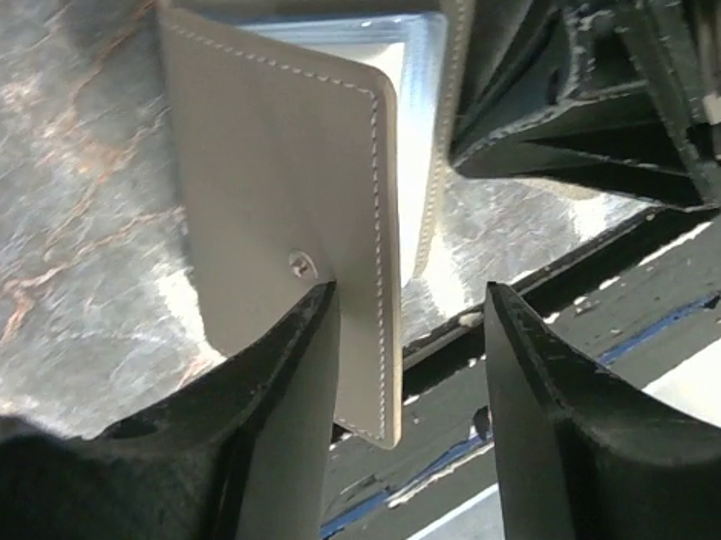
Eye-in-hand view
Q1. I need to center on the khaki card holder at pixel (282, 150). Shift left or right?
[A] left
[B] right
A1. [A]

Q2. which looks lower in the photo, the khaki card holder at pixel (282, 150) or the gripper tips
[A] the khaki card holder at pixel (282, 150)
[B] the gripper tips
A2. [B]

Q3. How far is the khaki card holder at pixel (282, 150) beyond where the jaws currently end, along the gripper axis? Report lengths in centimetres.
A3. 2.2 cm

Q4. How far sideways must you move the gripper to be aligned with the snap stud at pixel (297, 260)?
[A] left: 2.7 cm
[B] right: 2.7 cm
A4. [A]

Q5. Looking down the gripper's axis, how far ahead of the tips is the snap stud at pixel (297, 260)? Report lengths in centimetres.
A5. 1.1 cm

